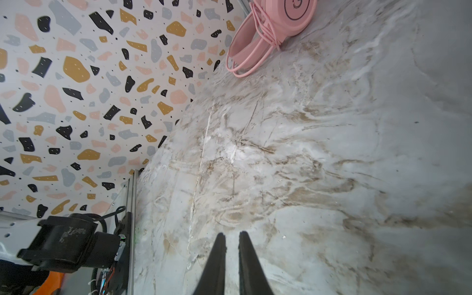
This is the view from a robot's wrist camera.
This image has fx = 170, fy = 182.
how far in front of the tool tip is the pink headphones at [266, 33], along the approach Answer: 30.6cm
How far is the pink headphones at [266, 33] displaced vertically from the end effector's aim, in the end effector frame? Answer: up 12.4cm
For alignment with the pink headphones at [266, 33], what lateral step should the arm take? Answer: right 6.8cm
